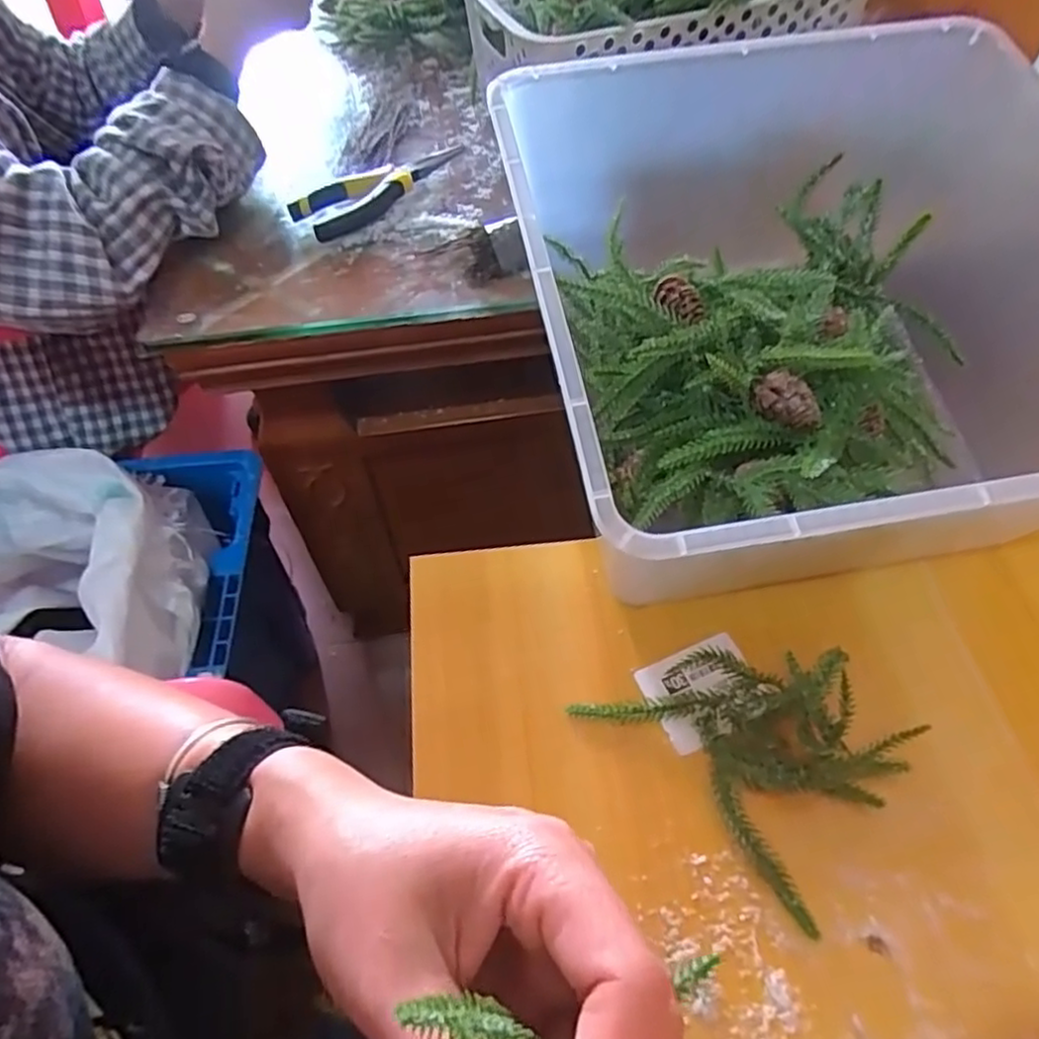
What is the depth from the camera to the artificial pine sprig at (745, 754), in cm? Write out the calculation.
Edge pixels: (568, 706), (818, 938)
True size parallel to the image plane ≈ 16.4 cm
Size in the image = √((818 - 568)² + (938 - 706)²) = 341 px
Focal length ≈ 700 px
Distance from the camera = focal length × true size / size in the image = 700 × 16.4 / 341 = 33.7 cm
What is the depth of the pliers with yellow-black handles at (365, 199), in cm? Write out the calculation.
Edge pixels: (293, 221), (464, 147)
True size parallel to the image plane ≈ 15.3 cm
Size in the image = √((464 - 293)² + (221 - 147)²) = 186 px
Distance from the camera = focal length × true size / size in the image = 700 × 15.3 / 186 = 57.6 cm
